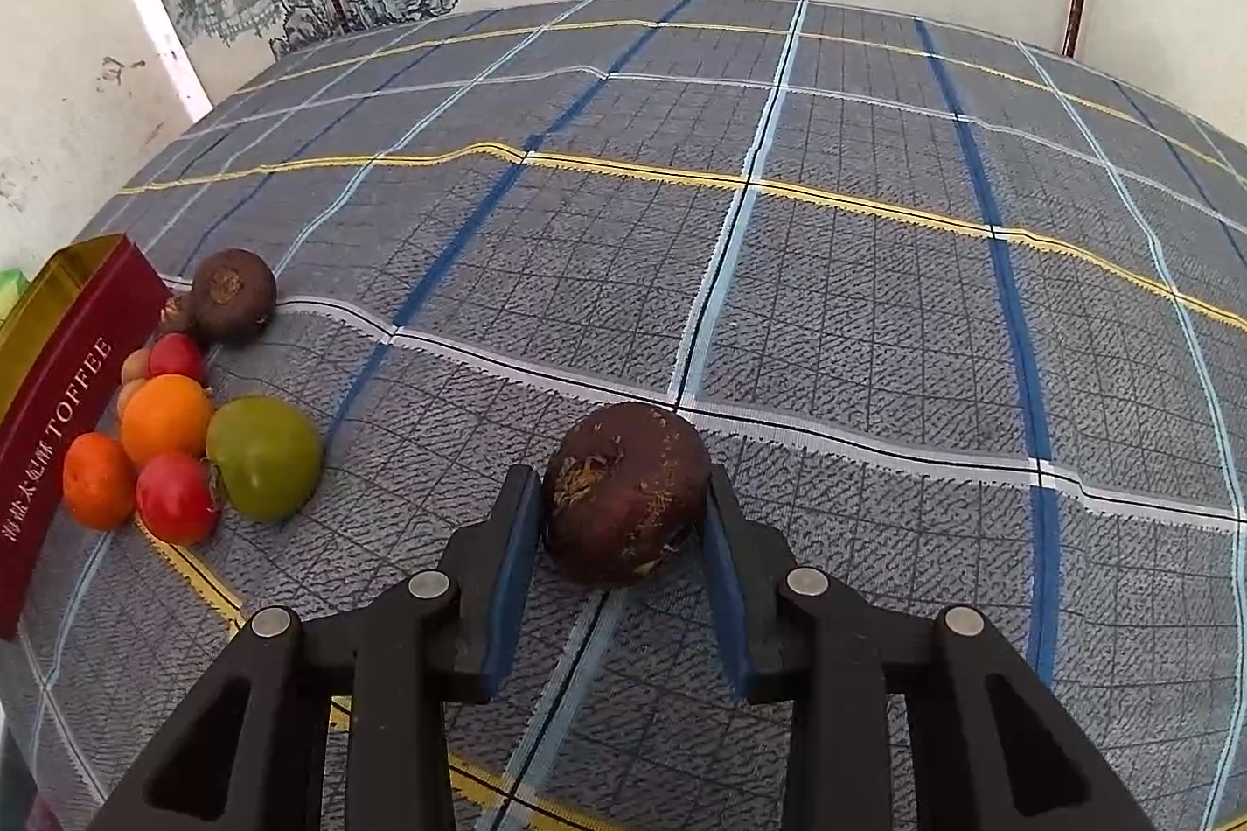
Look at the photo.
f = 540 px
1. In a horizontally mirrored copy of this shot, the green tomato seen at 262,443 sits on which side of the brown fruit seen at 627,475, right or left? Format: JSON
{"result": "right"}
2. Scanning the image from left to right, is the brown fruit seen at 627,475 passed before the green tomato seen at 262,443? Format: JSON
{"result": "no"}
